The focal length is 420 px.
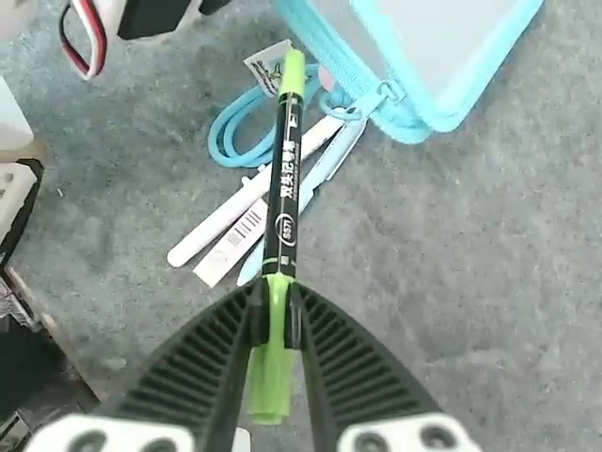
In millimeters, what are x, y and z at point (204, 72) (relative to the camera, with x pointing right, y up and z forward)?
(-65, 95, 263)

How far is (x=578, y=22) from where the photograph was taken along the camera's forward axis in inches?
12.08

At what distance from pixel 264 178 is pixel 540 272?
204mm

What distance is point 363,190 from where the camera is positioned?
0.915 ft

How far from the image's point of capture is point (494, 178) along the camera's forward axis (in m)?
0.295

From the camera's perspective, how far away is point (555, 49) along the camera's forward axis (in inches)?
11.94

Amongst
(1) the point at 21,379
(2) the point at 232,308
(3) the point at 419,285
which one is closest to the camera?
(2) the point at 232,308

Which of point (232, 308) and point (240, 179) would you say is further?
point (240, 179)

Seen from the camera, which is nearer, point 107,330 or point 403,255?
point 107,330

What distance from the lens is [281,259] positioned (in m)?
0.136

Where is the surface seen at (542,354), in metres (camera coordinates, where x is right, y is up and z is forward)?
(0.162, -0.090, 0.298)

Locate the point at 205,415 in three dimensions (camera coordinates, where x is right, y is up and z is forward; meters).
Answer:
(-0.020, -0.036, 0.081)

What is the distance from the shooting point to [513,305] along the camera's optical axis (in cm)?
29.5

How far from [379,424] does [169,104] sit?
0.234 meters

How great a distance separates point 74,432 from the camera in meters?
0.071

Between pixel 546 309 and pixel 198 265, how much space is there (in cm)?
24.0

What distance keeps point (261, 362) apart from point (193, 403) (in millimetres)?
43

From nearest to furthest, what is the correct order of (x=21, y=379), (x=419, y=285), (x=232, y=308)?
(x=232, y=308) < (x=21, y=379) < (x=419, y=285)

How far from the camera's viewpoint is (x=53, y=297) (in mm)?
249

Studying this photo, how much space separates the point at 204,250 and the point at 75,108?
11.2 centimetres

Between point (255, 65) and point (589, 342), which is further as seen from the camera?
point (589, 342)

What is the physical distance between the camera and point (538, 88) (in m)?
0.301

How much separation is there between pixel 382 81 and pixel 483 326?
0.623 ft
